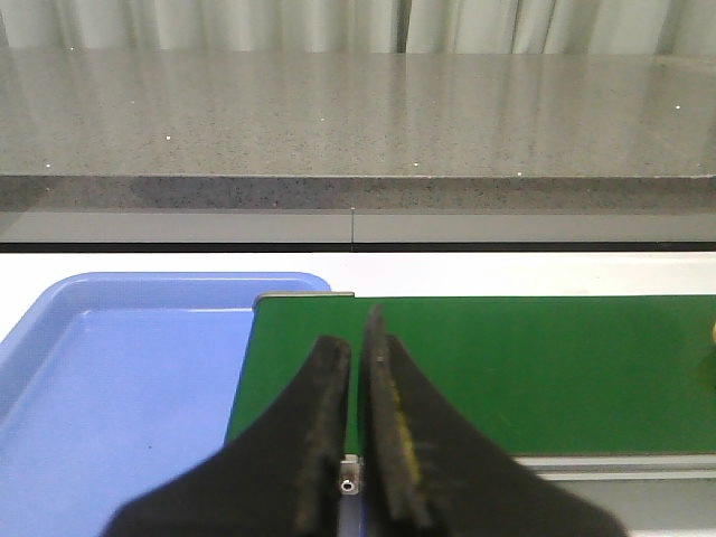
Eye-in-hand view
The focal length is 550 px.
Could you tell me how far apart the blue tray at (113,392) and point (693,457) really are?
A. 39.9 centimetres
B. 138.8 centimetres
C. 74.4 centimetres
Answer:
A.
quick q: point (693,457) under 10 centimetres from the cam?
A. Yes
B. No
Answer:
B.
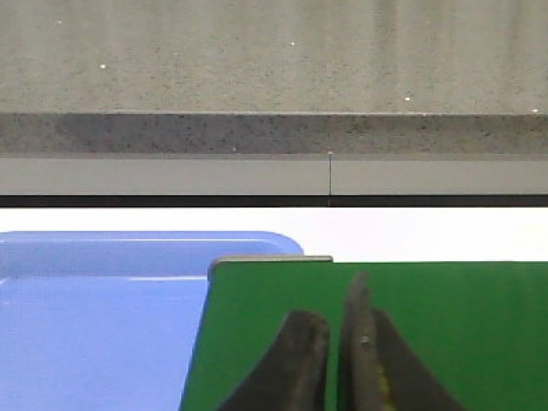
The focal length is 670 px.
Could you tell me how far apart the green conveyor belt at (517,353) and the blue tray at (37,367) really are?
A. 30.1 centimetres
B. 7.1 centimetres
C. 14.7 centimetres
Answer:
A.
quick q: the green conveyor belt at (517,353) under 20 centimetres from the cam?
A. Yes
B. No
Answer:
B.
